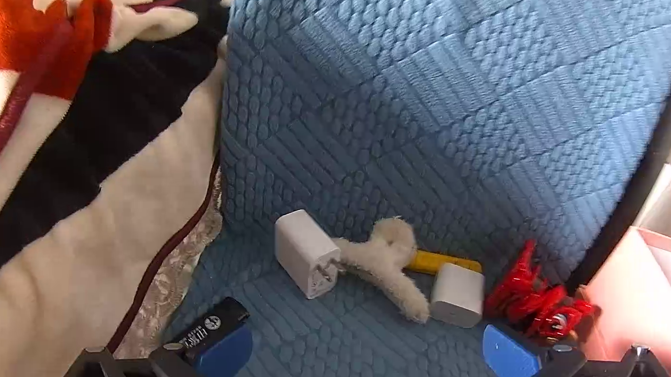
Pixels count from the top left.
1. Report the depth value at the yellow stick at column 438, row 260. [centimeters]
About 32.1 cm.
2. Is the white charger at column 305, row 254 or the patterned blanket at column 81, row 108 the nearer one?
The patterned blanket.
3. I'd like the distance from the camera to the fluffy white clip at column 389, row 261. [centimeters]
About 28.3 cm.
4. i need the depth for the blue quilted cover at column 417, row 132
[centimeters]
About 25.5 cm.
